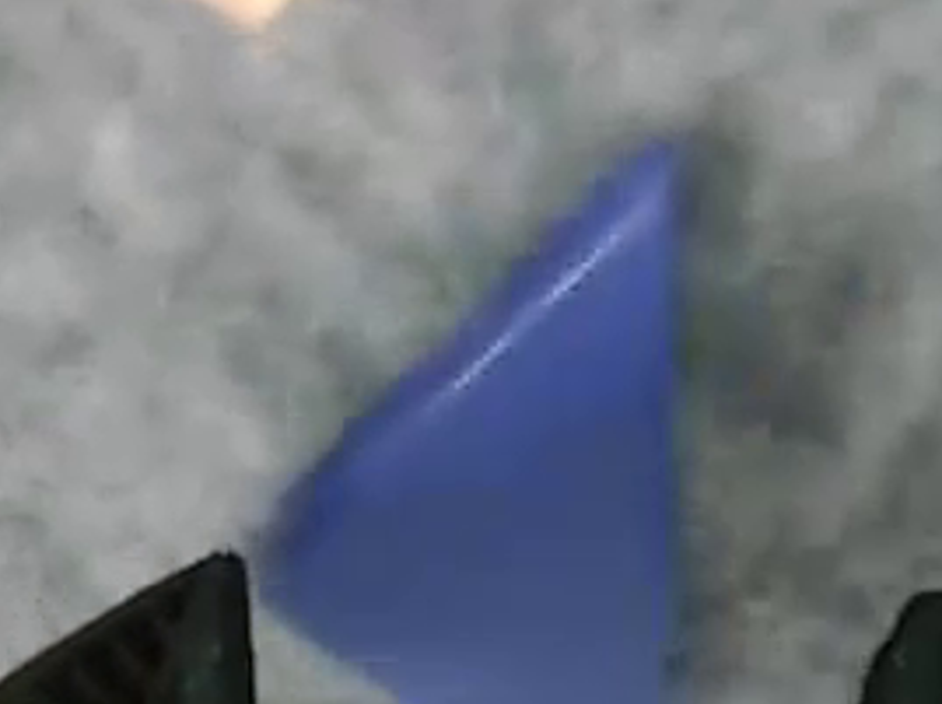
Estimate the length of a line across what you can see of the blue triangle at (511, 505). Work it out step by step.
Real size ~ 3.3 cm
Edge pixels: (278, 504), (678, 507)
Size in pixels = sqrt((678 - 278)**2 + (507 - 504)**2) = 400 px
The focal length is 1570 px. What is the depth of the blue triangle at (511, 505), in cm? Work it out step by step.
Depth = focal length * real size / size in pixels = 1570 * 3.3 / 400 = 13.0 cm
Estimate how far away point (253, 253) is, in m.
0.12
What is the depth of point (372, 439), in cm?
12.3
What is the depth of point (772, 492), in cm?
12.7
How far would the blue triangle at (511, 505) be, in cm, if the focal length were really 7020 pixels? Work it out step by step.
Depth = focal length * real size / size in pixels = 7020 * 3.3 / 400 = 57.9 cm
